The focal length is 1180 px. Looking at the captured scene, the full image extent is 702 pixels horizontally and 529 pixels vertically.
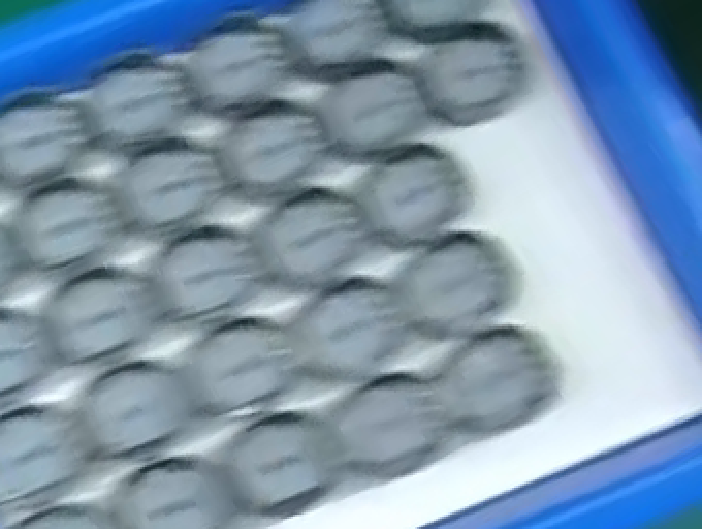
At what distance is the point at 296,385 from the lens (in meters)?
0.307

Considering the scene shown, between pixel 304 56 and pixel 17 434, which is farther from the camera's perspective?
pixel 304 56

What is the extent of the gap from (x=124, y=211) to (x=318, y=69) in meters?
0.067

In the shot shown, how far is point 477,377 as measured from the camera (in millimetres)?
312

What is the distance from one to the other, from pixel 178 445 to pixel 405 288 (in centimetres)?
7.1

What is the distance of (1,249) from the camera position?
0.301 metres

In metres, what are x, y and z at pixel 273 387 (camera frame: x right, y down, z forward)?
(-0.020, 0.032, 0.306)

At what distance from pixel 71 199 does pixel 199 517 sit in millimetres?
89

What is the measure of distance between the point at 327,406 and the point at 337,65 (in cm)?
9.3

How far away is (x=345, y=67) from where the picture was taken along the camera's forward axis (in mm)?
326

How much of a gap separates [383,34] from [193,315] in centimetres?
9.4

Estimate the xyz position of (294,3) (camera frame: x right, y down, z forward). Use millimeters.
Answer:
(-16, -71, 322)

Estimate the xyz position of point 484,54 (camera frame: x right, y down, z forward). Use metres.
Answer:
(0.036, -0.057, 0.332)

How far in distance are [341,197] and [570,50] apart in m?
0.075

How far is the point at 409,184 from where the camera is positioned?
1.048 ft

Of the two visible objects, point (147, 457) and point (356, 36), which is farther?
point (356, 36)

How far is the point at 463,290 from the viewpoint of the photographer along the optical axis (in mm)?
314

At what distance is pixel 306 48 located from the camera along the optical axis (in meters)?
0.325

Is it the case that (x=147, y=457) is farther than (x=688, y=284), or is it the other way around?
(x=688, y=284)

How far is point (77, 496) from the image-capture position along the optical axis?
0.958 ft

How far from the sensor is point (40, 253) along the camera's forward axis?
30.3 cm
